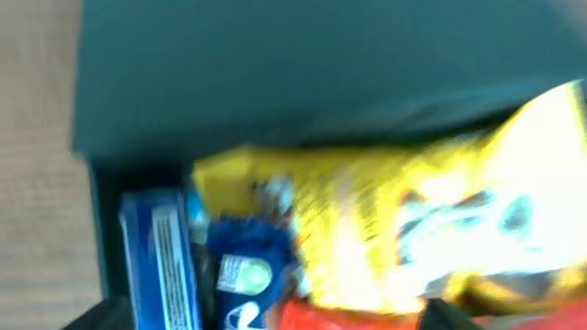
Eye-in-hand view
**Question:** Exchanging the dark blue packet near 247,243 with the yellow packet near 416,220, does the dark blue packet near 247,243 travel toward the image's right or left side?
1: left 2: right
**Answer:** 2

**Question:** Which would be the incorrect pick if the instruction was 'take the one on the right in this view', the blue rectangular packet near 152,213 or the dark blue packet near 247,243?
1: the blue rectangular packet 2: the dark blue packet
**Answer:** 1

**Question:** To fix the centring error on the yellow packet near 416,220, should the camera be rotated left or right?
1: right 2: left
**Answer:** 1

